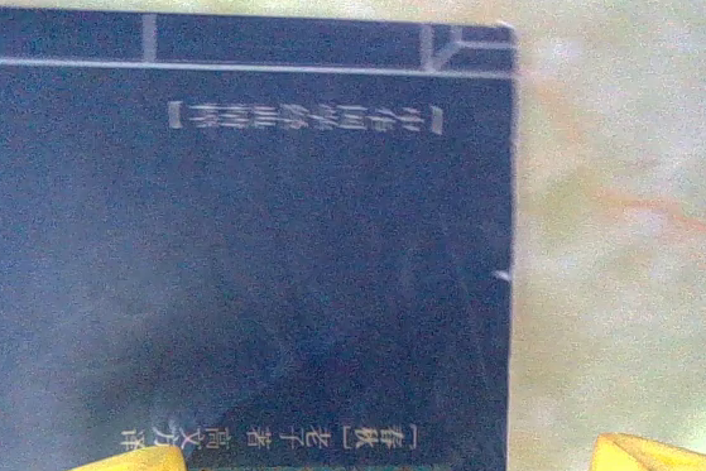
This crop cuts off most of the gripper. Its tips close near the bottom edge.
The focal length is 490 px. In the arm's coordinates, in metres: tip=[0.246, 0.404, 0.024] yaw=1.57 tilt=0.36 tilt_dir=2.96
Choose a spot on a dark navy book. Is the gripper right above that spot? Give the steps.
Dark navy book: pixel (243, 258)
Spot straight below the gripper: (384, 441)
Error right in the image: about -0.027 m
Error up in the image: about 0.039 m
Image right, in the arm's axes = (cos(yaw), sin(yaw)) = (cos(1.57), sin(1.57)) = (0.001, 1.000)
Image up, in the arm's axes = (-sin(yaw), cos(yaw)) = (-1.000, 0.001)
Move = error right * image right + error up * image up = -0.027 * (0.001, 1.000) + 0.039 * (-1.000, 0.001) = (-0.039, -0.027) m
Target = tip + move = (0.246, 0.404) + (-0.039, -0.027) = (0.207, 0.377) m
Length of the move = sqrt((-0.039)^2 + (-0.027)^2) = 0.047 m
Lined up (within 0.02 m)? 0.047 >= 0.02, so no
